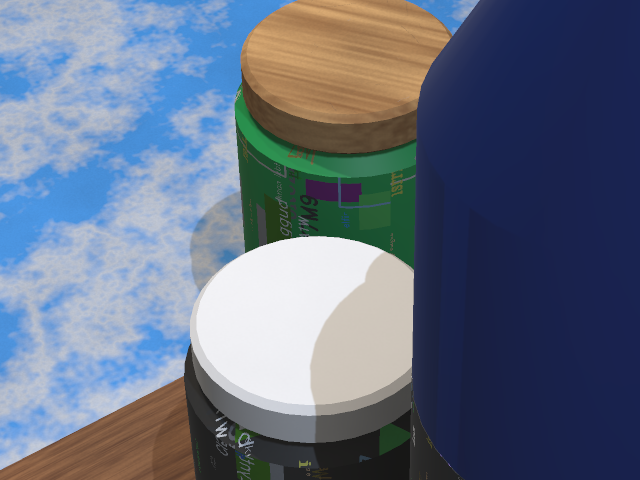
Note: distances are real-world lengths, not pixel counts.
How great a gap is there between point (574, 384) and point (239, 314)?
0.163m

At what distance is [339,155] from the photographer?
19.63 inches

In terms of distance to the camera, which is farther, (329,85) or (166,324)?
(166,324)

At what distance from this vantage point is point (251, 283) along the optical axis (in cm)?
47.9

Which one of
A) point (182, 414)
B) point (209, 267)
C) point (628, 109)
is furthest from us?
point (209, 267)

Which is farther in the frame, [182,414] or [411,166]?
[182,414]

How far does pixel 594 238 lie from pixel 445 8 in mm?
472

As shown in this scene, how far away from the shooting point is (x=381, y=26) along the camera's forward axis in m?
0.519

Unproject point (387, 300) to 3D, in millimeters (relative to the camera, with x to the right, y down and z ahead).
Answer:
(19, 17, 473)

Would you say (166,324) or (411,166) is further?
(166,324)

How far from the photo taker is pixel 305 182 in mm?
503

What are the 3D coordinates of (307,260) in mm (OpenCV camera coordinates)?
(-4, 6, 486)

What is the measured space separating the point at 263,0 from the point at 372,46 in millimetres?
265

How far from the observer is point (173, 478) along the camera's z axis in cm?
56.5

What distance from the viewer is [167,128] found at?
2.305 feet

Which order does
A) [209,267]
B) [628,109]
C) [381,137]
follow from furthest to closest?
[209,267], [381,137], [628,109]

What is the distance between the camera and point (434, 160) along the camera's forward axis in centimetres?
32.2

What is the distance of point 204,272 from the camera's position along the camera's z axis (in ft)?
2.095

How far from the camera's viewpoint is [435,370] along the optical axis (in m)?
0.356

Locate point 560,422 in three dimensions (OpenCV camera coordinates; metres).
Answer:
(0.047, 0.036, 0.333)

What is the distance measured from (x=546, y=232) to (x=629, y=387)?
39mm

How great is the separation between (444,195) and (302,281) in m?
0.162

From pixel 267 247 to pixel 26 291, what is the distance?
17.2cm
